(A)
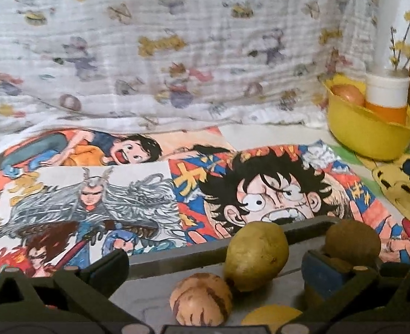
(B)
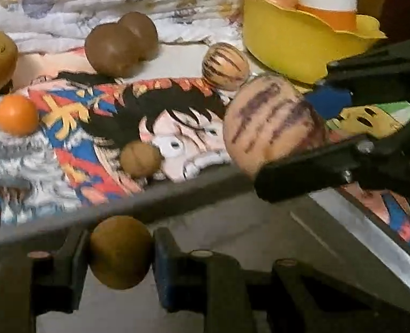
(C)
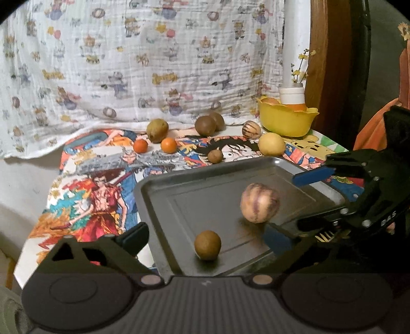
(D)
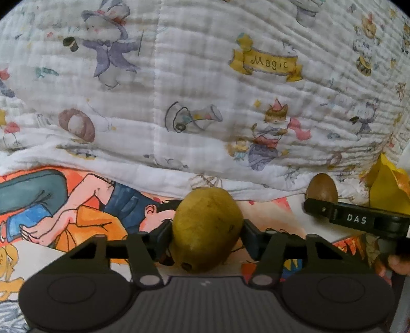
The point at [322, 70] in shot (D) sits 14.4 cm from the camera.
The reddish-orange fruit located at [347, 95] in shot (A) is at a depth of 42.0 cm.
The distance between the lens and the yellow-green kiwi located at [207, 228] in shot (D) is 12.6 cm.
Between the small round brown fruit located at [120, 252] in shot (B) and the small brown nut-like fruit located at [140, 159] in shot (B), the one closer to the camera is the small round brown fruit.
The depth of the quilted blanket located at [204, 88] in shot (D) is 14.2 cm.
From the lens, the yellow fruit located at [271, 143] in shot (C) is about 39.9 cm away.
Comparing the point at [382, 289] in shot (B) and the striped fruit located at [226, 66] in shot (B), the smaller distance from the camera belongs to the point at [382, 289] in shot (B).
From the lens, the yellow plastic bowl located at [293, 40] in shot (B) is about 45.9 cm away.
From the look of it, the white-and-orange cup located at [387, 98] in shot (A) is 35.8 cm from the camera.
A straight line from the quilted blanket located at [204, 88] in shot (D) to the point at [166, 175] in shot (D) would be 8.7 cm long.
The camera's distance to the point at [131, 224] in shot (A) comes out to 29.4 cm.
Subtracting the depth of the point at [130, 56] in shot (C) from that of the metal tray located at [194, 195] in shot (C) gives -9.7 cm.
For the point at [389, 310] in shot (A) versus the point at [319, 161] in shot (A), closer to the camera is the point at [389, 310] in shot (A).
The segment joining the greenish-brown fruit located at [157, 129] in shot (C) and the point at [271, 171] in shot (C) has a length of 27.2 cm.
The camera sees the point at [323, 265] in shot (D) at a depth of 6.1 cm.
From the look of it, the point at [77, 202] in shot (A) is 31.8 cm from the camera.
